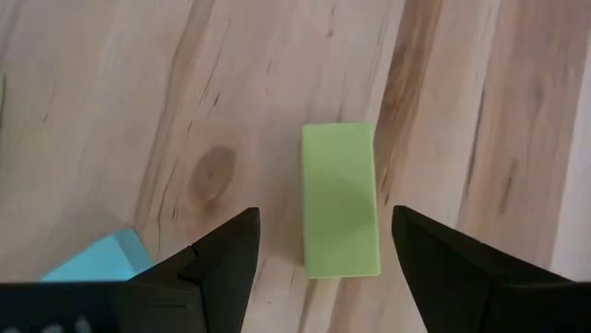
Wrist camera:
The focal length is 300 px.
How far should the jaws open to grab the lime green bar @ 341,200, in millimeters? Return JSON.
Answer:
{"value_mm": 29}
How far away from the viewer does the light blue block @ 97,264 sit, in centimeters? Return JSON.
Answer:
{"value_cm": 12}
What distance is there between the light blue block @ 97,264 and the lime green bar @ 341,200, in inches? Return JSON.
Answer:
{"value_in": 4}
